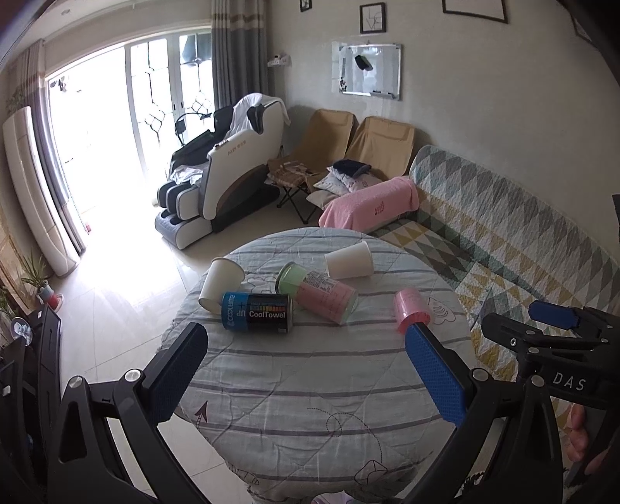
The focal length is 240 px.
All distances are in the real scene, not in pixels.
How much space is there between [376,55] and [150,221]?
256.9cm

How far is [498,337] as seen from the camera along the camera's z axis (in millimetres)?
115

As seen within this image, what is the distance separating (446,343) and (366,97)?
71.69 inches

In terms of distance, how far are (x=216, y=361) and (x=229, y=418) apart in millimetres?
100

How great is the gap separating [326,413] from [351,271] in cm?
26.8

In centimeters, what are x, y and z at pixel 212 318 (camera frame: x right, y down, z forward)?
(-17.0, 11.8, 40.7)

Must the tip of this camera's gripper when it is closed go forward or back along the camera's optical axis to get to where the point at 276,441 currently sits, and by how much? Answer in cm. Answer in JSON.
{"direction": "forward", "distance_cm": 11.6}

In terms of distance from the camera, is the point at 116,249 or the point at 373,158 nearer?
the point at 373,158

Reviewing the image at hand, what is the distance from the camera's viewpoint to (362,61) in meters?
1.339

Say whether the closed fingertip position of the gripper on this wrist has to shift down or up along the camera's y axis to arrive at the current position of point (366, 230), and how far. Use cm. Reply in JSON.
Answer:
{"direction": "up", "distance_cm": 15.7}

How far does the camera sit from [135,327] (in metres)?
1.169

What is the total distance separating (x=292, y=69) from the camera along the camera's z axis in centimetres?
195.0

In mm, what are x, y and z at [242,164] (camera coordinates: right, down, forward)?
(-494, -722, 1762)

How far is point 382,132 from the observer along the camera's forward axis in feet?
4.872

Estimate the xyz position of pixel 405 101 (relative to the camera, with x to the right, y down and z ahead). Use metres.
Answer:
(0.692, -1.045, 1.277)

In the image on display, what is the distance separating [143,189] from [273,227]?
5.669ft

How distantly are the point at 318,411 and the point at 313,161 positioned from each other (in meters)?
2.062

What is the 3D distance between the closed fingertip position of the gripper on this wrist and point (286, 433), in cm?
24.2

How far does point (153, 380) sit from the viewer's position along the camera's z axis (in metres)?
0.065

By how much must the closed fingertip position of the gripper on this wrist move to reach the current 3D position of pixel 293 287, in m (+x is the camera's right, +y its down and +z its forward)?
(-0.018, 0.021, 0.275)

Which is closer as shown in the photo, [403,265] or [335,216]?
[403,265]

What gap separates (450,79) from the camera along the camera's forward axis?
94.0cm

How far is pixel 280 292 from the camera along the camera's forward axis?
423mm

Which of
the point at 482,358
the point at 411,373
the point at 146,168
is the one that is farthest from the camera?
the point at 146,168

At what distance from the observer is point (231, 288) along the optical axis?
16.65 inches

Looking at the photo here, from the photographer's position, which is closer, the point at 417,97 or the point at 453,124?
the point at 453,124

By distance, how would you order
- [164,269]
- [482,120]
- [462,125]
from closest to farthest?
[482,120]
[462,125]
[164,269]
